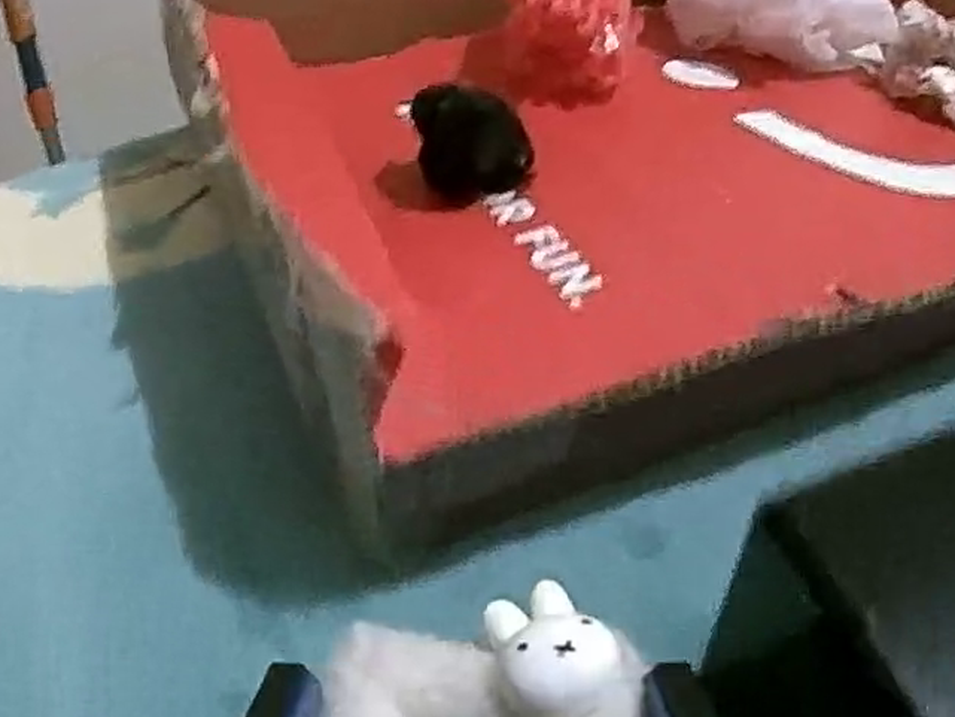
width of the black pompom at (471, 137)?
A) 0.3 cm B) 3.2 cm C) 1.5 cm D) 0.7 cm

B) 3.2 cm

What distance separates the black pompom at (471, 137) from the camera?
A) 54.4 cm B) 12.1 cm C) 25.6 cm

C) 25.6 cm

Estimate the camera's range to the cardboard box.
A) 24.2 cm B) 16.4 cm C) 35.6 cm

A) 24.2 cm

